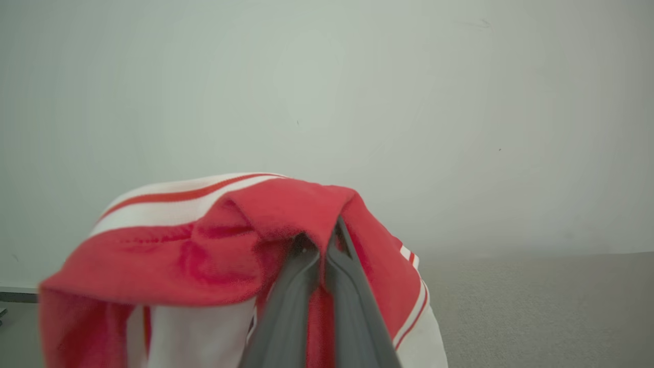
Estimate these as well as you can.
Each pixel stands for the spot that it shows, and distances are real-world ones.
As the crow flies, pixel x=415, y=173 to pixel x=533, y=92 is 33 centimeters.
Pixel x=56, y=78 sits 56 centimeters from the camera.
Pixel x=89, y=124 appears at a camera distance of 60 centimeters.
